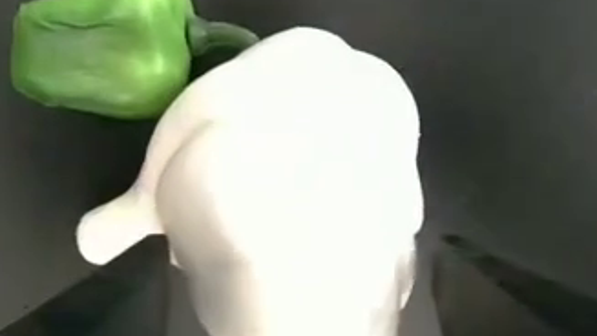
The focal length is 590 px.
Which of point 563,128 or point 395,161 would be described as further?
point 563,128

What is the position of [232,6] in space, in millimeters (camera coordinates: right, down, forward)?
(-15, -36, 132)

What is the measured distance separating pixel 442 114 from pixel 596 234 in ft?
0.170

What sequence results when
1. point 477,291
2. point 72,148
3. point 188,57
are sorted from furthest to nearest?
point 72,148, point 188,57, point 477,291

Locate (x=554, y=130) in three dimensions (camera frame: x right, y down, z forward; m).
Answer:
(0.061, -0.009, 0.146)

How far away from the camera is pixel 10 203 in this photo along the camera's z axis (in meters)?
0.140

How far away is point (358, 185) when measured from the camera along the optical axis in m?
0.101

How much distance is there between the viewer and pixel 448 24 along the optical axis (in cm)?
13.7

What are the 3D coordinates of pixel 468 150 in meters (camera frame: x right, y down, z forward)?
(0.040, -0.004, 0.146)

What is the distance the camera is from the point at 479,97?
14.3 cm

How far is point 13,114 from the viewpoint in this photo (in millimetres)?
134

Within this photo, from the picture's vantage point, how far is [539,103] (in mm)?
144

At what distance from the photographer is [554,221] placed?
0.501 ft

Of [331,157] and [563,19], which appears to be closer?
[331,157]

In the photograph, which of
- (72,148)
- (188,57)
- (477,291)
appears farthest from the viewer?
(72,148)

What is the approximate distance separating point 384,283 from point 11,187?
92 millimetres

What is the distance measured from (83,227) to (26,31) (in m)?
0.047

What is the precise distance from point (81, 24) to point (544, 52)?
4.03 inches

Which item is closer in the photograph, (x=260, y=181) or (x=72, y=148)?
(x=260, y=181)

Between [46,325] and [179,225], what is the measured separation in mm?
35

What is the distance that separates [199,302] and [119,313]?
0.030m

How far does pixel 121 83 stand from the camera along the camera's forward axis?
0.107 m

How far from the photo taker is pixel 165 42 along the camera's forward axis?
107 millimetres
